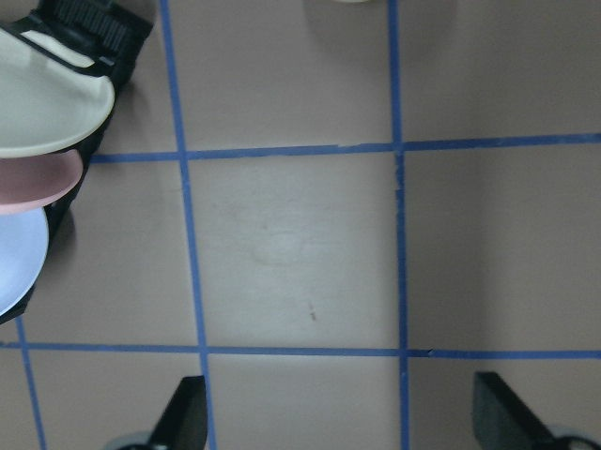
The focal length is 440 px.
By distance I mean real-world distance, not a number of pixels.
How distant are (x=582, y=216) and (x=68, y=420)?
674 mm

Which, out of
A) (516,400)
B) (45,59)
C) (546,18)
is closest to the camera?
(516,400)

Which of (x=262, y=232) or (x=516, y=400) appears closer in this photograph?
(x=516, y=400)

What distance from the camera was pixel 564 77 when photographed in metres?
0.433

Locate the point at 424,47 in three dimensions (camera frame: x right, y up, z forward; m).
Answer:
(0.124, 0.183, 0.442)

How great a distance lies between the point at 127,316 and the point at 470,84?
1.553 feet

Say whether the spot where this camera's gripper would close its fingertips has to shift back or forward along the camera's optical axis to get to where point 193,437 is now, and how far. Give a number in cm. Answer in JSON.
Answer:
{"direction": "back", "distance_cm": 3.1}

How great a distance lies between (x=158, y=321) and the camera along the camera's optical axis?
21.03 inches

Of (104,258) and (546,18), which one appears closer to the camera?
(546,18)

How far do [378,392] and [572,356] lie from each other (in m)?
0.219

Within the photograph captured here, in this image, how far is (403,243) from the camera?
48.2cm

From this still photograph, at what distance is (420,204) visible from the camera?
0.472m

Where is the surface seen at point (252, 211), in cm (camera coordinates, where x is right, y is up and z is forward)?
(-5.8, 1.8, 49.5)

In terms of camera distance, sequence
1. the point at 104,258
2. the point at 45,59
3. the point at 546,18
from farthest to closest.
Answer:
the point at 104,258
the point at 45,59
the point at 546,18

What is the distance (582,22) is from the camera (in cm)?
42.2

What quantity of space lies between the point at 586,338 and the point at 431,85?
12.84 inches

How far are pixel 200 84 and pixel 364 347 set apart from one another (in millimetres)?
351

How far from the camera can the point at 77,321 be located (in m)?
0.547

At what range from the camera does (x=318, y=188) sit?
18.95 inches

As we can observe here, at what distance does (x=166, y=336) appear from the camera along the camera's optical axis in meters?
0.537

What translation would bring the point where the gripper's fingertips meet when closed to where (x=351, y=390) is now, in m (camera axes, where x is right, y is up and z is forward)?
(0.046, -0.139, 0.362)

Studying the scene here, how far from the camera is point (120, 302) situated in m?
0.535

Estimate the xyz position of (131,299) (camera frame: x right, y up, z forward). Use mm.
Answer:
(-209, -89, 533)

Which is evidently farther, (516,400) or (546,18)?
(546,18)

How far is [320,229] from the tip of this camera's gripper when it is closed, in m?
0.334

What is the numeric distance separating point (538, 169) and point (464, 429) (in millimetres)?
313

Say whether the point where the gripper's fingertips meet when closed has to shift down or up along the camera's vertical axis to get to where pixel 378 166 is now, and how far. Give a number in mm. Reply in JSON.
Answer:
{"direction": "up", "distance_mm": 123}
